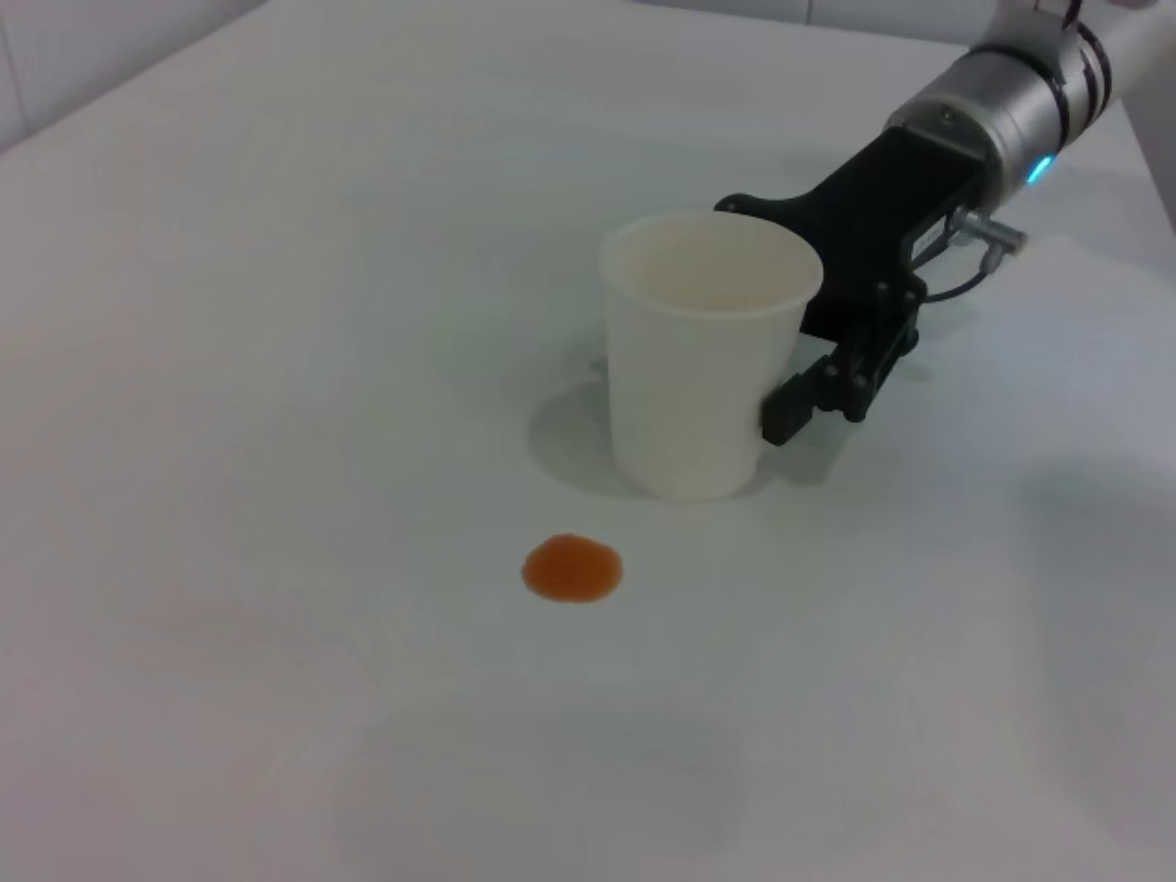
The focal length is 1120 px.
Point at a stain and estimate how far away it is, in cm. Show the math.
Pixel: (572, 568)
Endpoints: (522, 567), (621, 567)
Size in the image = 621 - 522 = 99 px
Actual size ≈ 3.2 cm
Depth = focal length × actual size / size in the image = 1120 × 3.2 / 99 = 36.2 cm
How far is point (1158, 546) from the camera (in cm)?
38.9
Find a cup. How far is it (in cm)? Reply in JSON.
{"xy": [708, 351], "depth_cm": 35.1}
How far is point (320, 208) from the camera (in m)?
0.546
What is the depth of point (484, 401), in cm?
42.8
